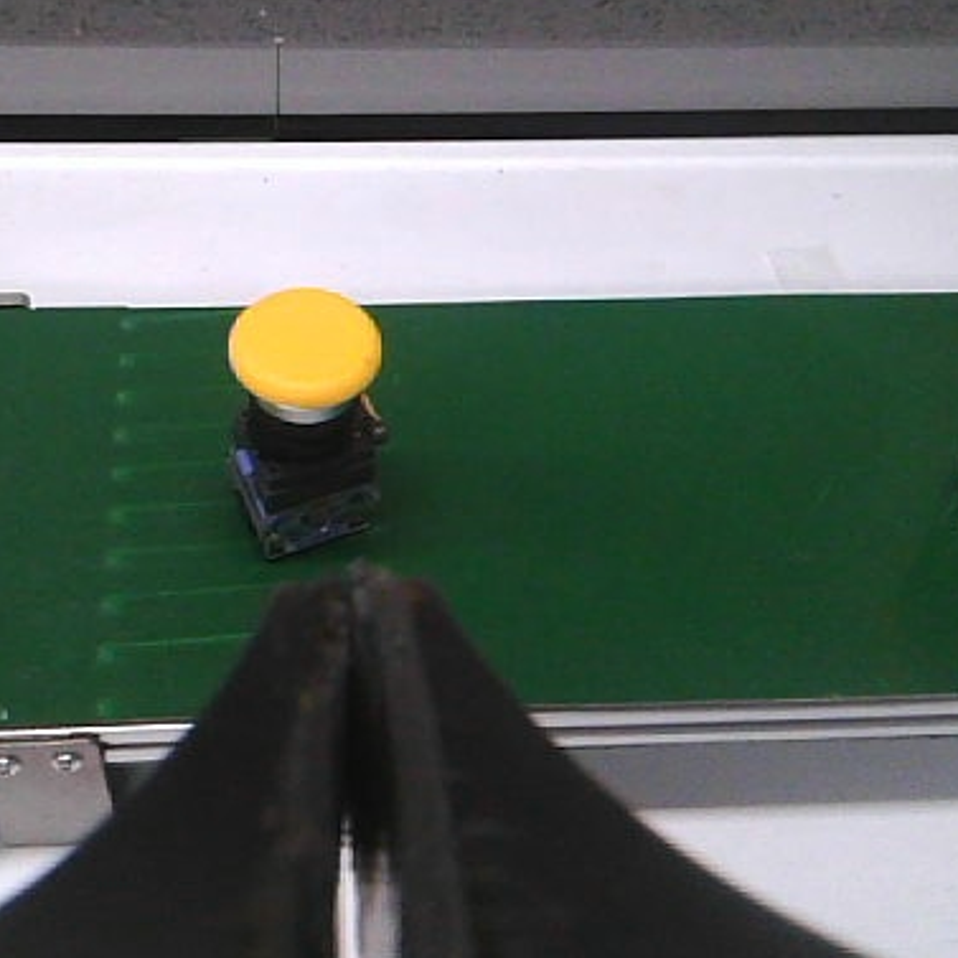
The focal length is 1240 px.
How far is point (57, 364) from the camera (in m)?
0.40
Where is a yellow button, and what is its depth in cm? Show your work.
Location: (303, 346)
Opposite edges: (229, 348), (379, 348)
Apparent size = 379 - 229 = 150 px
Physical size ~ 3.8 cm
Depth = focal length * physical size / apparent size = 1240 * 3.8 / 150 = 31.4 cm
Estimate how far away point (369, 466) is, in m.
0.34
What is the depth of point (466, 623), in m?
0.34
